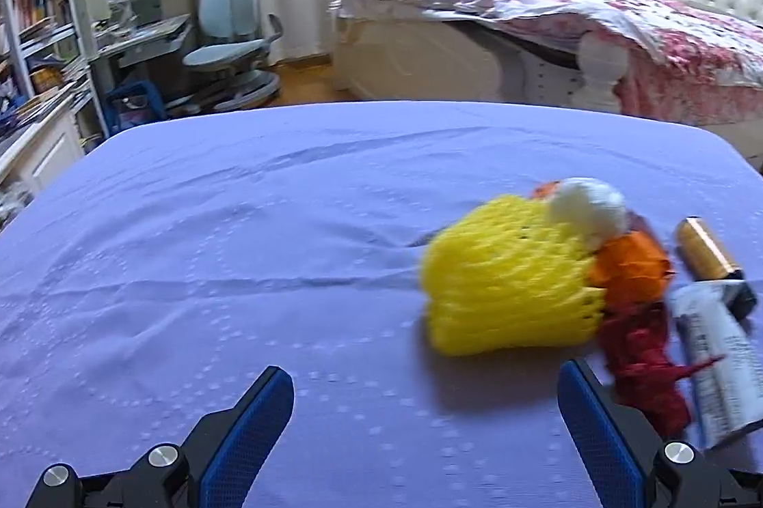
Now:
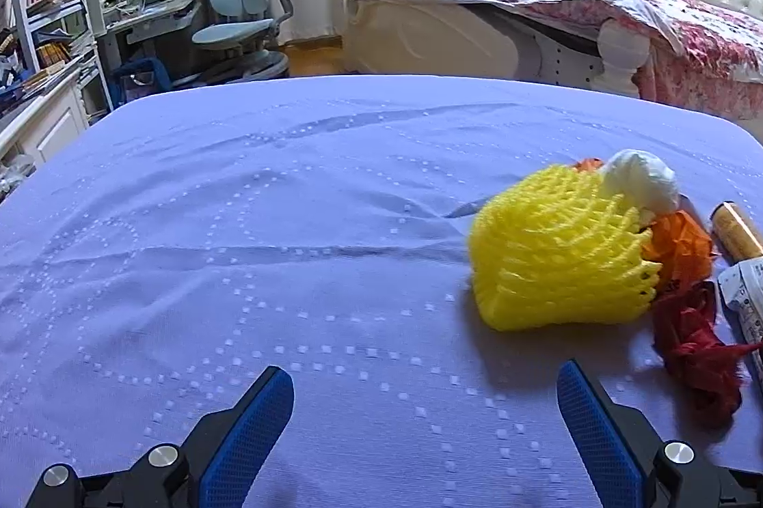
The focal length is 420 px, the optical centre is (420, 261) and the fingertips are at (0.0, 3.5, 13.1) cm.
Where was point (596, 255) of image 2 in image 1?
[535, 284]
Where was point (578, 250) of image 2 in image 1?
[516, 280]
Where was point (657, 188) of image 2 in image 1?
[601, 215]
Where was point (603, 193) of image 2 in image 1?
[548, 222]
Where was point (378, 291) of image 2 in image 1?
[341, 319]
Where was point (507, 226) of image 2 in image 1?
[446, 261]
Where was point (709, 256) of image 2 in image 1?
[662, 276]
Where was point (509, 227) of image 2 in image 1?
[447, 262]
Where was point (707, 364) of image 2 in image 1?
[650, 386]
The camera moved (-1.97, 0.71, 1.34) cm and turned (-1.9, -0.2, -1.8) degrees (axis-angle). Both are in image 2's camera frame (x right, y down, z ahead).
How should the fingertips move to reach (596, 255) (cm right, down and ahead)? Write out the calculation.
Match in image 1: (535, 284)
Lens distortion: too large to triangulate
Estimated depth ≈ 14.2 cm
Right of the camera ≈ 6.3 cm
Down from the camera ≈ -0.2 cm
From the fingertips = (right, down, depth) - fingertips = (6.3, -0.2, 14.2) - (0.0, 3.5, 13.1) = (6.3, -3.7, 1.1) cm
Between the fingers? no
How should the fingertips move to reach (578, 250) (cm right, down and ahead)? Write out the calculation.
Match in image 1: (516, 280)
Lens distortion: too large to triangulate
Estimated depth ≈ 14.1 cm
Right of the camera ≈ 5.6 cm
Down from the camera ≈ -0.4 cm
From the fingertips = (right, down, depth) - fingertips = (5.6, -0.4, 14.1) - (0.0, 3.5, 13.1) = (5.6, -3.9, 1.0) cm
Between the fingers? no
